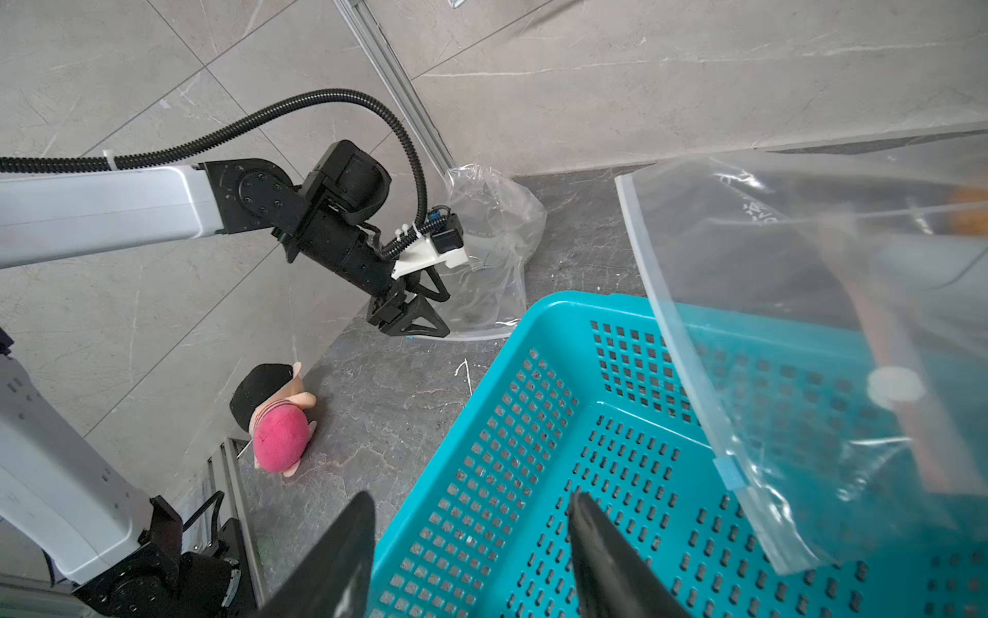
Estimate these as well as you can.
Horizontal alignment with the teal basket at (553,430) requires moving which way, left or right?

Right, no doubt.

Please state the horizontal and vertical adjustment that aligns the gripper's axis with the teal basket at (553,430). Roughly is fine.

The gripper should go 66mm right and 137mm down.

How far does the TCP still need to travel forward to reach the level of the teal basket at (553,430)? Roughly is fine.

Approximately 166mm.

